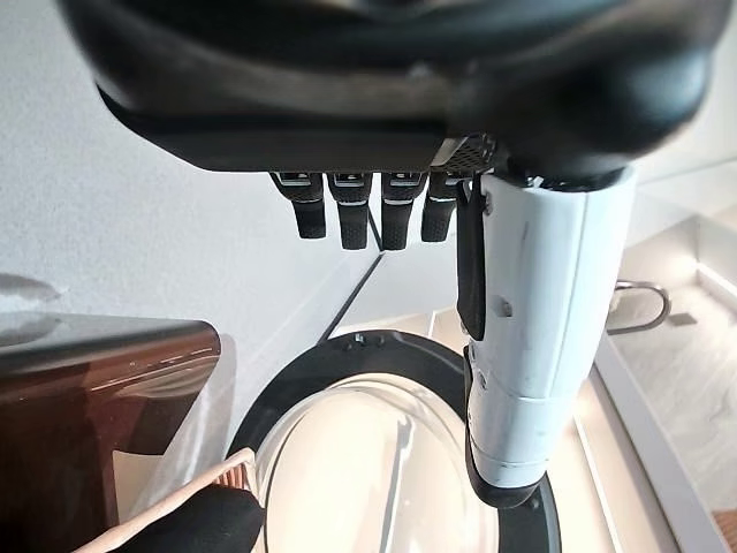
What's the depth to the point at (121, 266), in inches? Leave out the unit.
22.7
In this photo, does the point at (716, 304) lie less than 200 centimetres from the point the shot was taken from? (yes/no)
Yes.
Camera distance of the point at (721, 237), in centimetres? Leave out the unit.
97.8
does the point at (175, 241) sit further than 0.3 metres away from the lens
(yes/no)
Yes.
